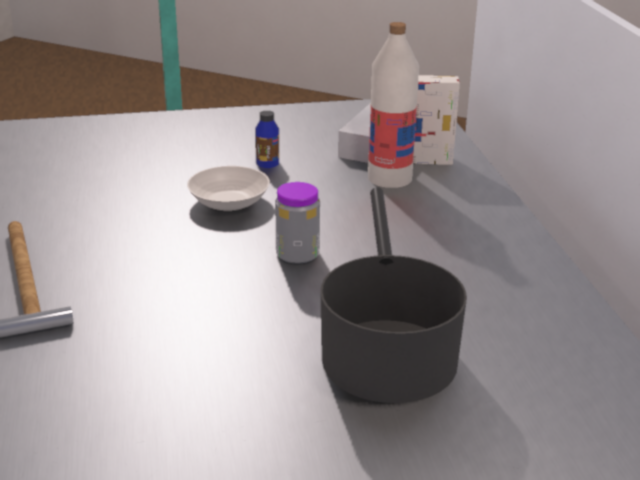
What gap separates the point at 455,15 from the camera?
415.0 cm

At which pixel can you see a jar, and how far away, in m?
(297, 222), 1.527 m

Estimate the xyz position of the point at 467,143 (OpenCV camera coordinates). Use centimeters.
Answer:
(31.8, -20.8, 202.5)

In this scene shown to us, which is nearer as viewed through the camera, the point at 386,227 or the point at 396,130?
the point at 386,227

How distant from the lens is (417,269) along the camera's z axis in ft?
4.485

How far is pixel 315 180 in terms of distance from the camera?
6.086 ft

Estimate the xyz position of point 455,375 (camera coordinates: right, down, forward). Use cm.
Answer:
(18.9, 18.9, 130.8)

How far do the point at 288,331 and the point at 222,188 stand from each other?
0.489 metres

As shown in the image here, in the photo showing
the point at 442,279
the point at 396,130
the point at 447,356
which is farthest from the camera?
the point at 396,130

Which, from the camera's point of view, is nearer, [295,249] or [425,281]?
[425,281]

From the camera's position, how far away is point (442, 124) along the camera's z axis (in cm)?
188.4

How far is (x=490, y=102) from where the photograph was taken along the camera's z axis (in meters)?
2.169

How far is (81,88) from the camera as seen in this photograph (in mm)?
4629

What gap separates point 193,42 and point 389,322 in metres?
3.687

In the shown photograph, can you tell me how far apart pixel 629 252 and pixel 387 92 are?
518 mm

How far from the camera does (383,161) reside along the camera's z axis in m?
1.807

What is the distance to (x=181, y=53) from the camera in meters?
4.902

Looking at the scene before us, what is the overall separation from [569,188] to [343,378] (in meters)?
0.745

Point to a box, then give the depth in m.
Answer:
[436,119], 1.879 m
